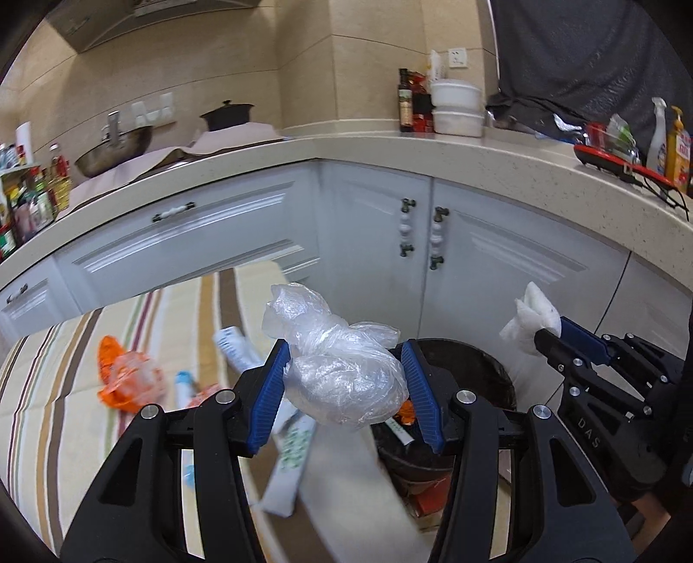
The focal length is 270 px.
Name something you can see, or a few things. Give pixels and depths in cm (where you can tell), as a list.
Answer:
- orange-and-clear plastic wrapper (126,377)
- crumpled clear plastic bag (338,368)
- striped beige cloth (52,390)
- long white-and-green carton (288,472): 14.8 cm

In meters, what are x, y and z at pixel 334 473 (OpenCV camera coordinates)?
(-0.010, 0.138, 0.154)

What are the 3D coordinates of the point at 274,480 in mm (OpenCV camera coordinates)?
(-51, 141, 143)

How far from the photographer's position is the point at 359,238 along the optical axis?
68.3cm

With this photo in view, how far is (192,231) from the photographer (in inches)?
23.18

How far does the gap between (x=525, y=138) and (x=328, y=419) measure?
925mm

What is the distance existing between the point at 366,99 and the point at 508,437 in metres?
0.956

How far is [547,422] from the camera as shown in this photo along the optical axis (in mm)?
56

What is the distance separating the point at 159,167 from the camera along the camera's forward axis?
19.99 inches

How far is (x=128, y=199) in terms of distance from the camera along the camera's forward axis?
443mm

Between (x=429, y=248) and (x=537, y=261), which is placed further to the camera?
(x=429, y=248)

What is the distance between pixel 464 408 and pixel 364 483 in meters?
0.131

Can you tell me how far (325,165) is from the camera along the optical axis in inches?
27.24

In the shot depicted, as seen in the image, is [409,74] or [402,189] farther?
[409,74]

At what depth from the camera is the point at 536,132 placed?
57.5 cm

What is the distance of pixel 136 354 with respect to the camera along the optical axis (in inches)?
7.50

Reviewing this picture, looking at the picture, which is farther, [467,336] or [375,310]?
[375,310]

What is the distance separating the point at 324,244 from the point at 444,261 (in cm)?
45.1
